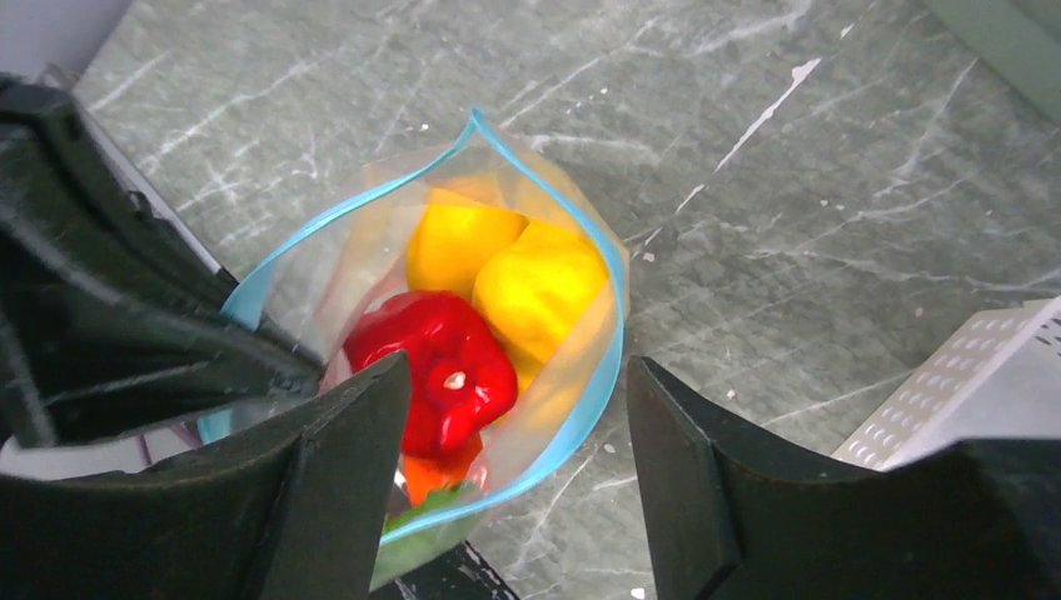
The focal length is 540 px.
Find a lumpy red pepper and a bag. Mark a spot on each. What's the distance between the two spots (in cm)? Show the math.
Lumpy red pepper: at (426, 324), depth ~ 24.4 cm
Bag: at (325, 278), depth ~ 19.1 cm
Gap across the image ~ 3.1 cm
Depth gap = 24.4 - 19.1 = 5.3 cm
Distance = sqrt(gap across the image**2 + depth gap**2) = sqrt(3.1**2 + 5.3**2) = 6.1 cm
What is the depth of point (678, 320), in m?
0.39
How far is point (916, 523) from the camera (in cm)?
4.0
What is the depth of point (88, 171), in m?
0.15
